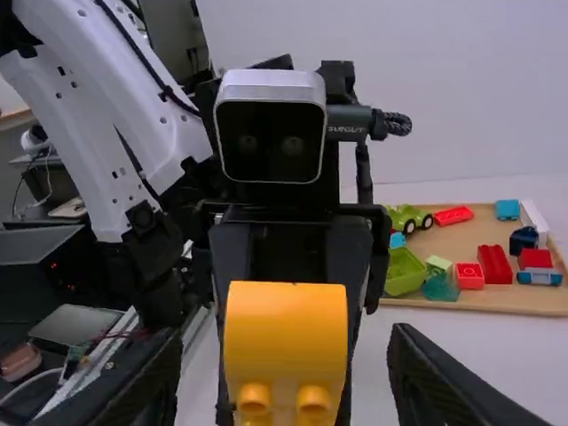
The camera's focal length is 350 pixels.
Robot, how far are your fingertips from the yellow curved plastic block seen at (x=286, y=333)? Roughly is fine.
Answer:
Around 1 centimetre to the yellow curved plastic block seen at (x=286, y=333).
